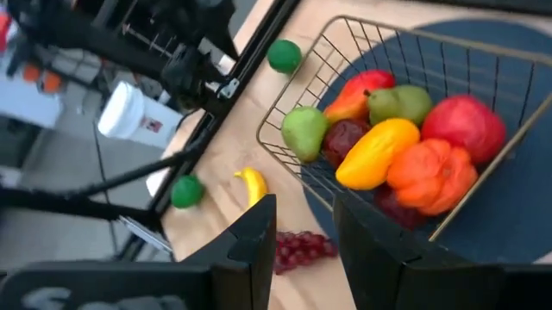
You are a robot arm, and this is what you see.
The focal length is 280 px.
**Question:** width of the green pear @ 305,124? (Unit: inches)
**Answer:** Best guess: 2.6 in.

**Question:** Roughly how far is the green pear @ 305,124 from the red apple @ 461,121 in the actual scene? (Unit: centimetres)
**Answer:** Approximately 19.0 cm.

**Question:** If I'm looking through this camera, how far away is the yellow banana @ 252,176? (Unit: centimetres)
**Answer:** That's 54.8 cm.

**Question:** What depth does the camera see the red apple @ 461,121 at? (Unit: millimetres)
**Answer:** I'd say 293 mm.

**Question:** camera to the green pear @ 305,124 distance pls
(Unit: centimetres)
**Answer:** Around 40.4 cm.

